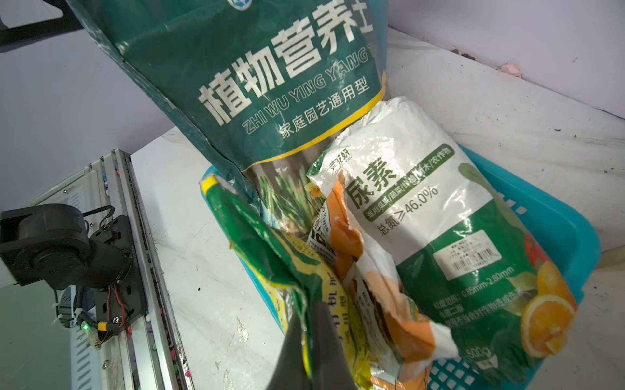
Question: Note to self: check how much farther the point at x=441, y=24 is from the camera than the point at x=342, y=152.
Answer: around 27.7 cm

Question: how far away is the point at x=300, y=111 from the camera in this shot
Answer: around 19.5 cm

Question: How far do you reckon the point at x=84, y=293 is from the point at x=150, y=34?
Answer: around 43.1 cm

Question: Does the point at x=272, y=49 lie farther from the camera than the point at x=84, y=293? Reply YES or NO.
Answer: NO

Question: How much is the distance from the point at x=442, y=75 to the point at x=300, y=111?
Answer: around 41.5 cm

Question: If I drew a straight line from the point at x=272, y=49 to the point at x=441, y=24, how long would it be?
Answer: around 49.3 cm

Question: Measure how much further back the point at x=442, y=75 is relative to the point at x=150, y=34.
Answer: around 31.0 cm

